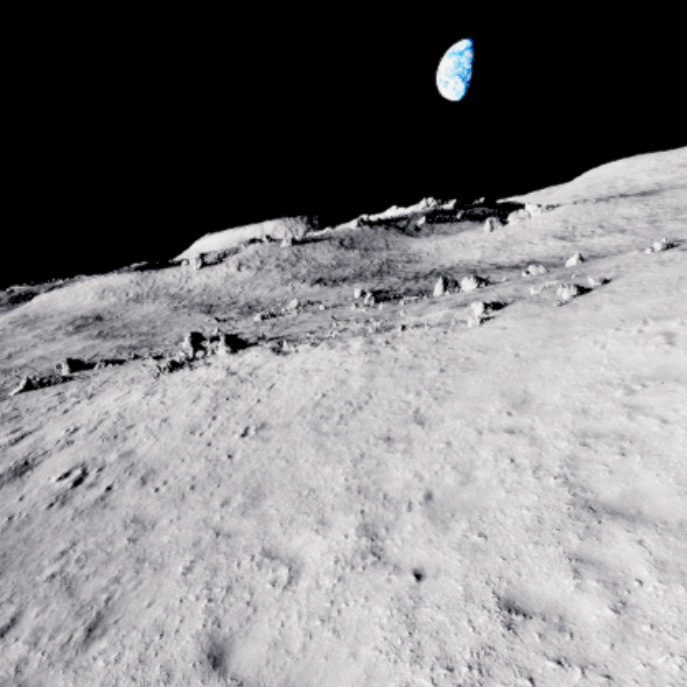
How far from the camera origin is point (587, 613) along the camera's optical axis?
6.19m

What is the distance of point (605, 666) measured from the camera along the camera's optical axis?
5521 mm

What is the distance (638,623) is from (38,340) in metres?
81.3

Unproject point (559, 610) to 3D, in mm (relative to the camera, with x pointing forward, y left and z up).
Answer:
(6336, -2499, -3165)

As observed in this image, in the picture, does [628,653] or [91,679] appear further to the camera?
[91,679]

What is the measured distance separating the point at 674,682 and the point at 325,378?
13.7 meters

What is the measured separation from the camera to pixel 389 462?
1092cm

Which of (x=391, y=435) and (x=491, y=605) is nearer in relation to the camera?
(x=491, y=605)

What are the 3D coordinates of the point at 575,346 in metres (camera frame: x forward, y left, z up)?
(13.57, -5.45, -0.17)

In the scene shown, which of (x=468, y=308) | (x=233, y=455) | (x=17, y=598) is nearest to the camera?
(x=17, y=598)

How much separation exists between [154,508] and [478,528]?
24.3 feet

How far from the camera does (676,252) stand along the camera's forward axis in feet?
60.3

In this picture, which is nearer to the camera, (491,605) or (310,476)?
(491,605)

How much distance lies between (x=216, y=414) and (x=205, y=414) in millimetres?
632

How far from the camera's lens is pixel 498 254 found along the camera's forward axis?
81151 mm

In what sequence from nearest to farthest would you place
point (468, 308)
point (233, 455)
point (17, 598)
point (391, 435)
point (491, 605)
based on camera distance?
point (491, 605)
point (17, 598)
point (391, 435)
point (233, 455)
point (468, 308)

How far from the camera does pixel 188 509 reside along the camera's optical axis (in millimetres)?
11140

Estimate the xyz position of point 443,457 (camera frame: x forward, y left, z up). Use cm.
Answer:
(1050, -191, -227)

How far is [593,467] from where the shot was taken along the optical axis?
8832 millimetres

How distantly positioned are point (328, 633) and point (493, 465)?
4.42 m

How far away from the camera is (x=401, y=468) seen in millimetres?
10520

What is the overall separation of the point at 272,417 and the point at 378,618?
943 cm

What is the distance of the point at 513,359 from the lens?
1418 centimetres
